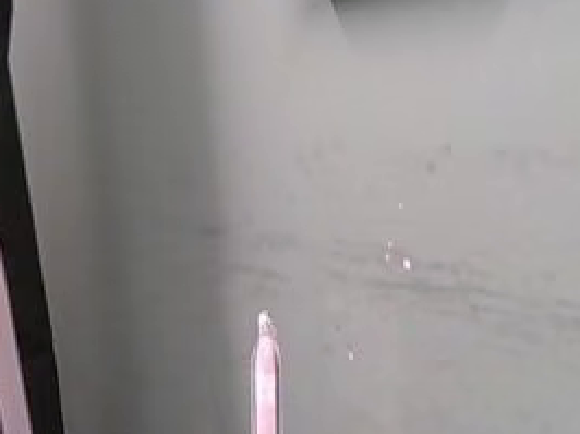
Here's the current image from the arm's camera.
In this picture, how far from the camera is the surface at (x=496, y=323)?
80.1 cm
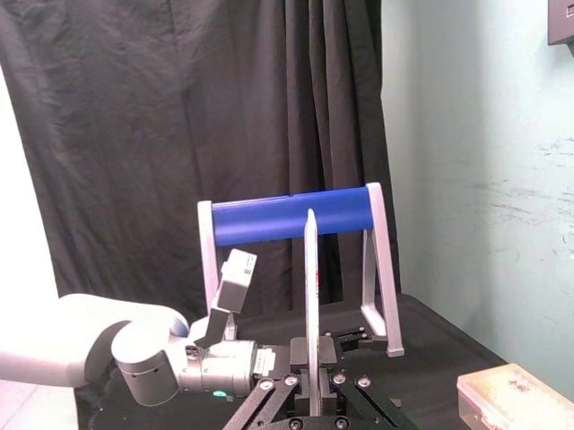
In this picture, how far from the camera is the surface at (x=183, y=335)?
41.1 cm
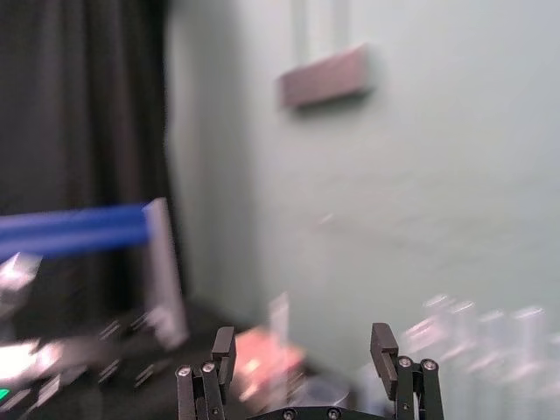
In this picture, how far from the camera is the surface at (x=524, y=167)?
54.7 cm
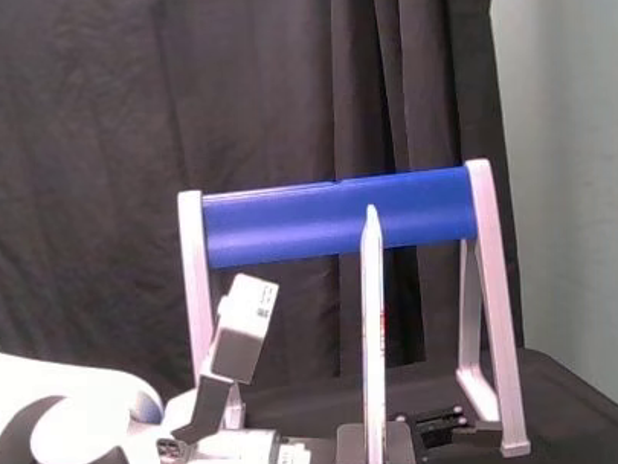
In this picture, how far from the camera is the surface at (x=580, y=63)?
103.2 cm
